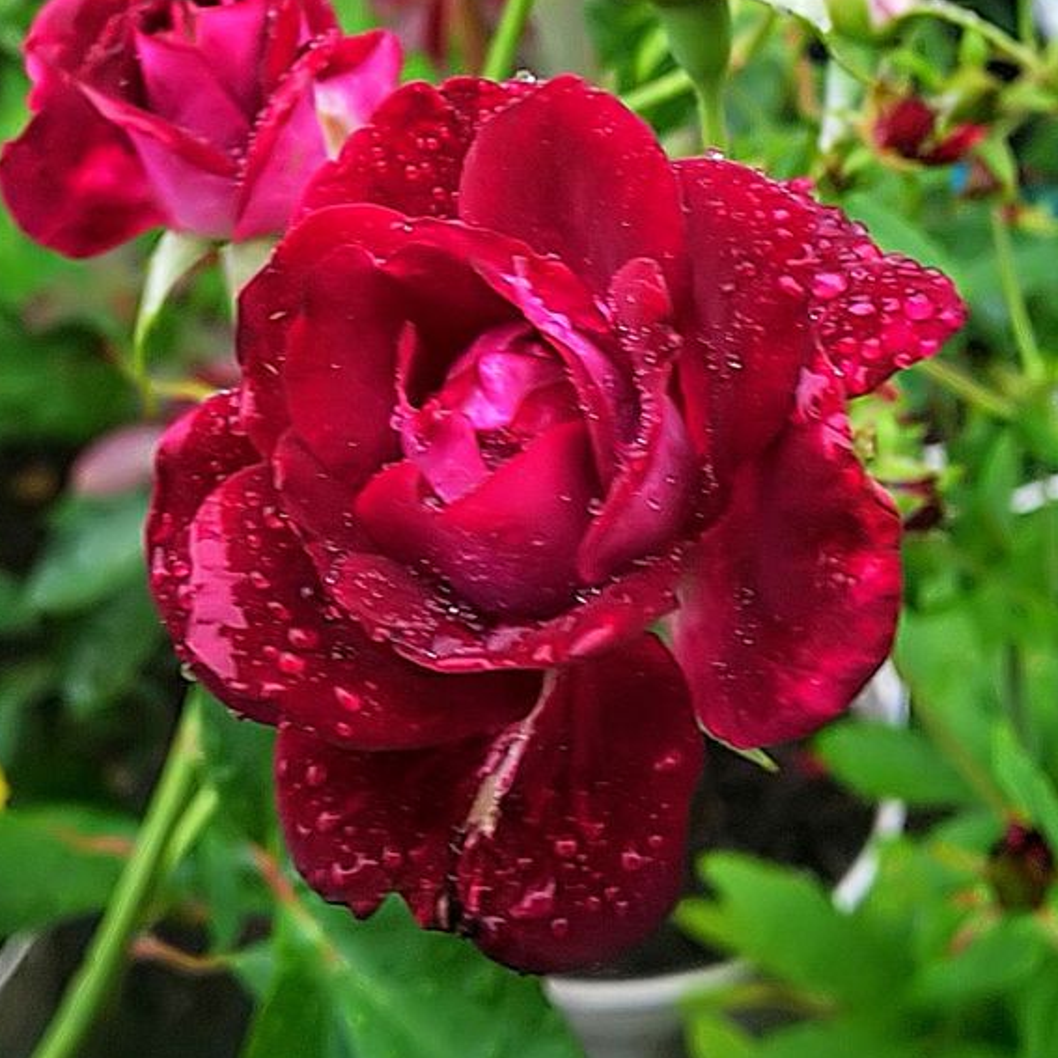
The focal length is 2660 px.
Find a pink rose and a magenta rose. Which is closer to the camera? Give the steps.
Pink rose: pixel (187, 94), depth ~ 35.1 cm
Magenta rose: pixel (532, 501), depth ~ 28.7 cm
Comparison: 28.7 < 35.1
Answer: magenta rose
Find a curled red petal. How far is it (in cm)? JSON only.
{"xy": [515, 814], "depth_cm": 30.2}
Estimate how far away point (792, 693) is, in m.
0.295
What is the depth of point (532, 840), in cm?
30.2
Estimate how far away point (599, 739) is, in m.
0.304
